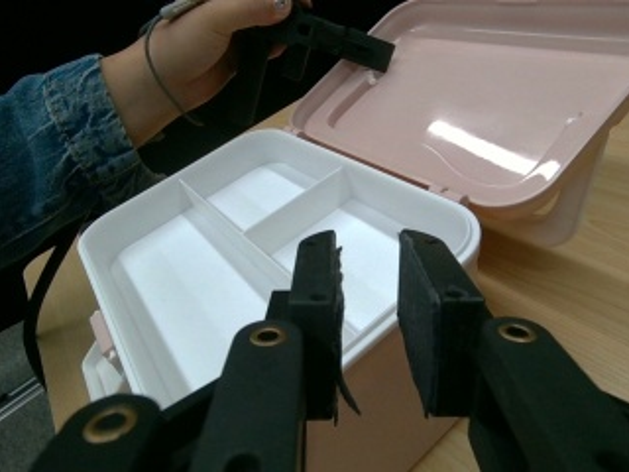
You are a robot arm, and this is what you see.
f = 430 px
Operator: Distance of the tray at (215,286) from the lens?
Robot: 24.9 centimetres.
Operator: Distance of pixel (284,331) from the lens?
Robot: 7.0 centimetres.
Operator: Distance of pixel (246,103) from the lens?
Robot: 35.7 centimetres.
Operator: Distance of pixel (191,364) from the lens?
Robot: 20.9 centimetres.
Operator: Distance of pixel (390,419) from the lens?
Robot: 19.7 centimetres.
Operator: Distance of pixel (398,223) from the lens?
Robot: 23.6 centimetres.
